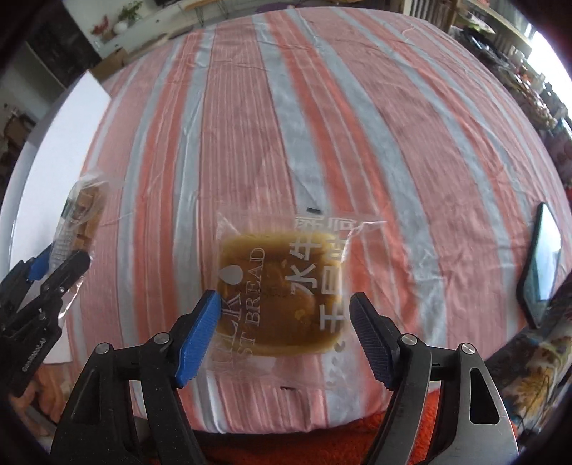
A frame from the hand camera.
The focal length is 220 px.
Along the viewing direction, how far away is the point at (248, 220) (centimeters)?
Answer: 17.2 centimeters
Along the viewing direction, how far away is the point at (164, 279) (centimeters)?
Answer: 16.7 centimeters
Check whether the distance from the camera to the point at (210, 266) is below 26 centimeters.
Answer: yes
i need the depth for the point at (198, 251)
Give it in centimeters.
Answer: 17.0 centimeters
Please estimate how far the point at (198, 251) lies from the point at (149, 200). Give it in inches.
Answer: 3.4 inches
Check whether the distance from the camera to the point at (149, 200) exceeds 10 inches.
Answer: no
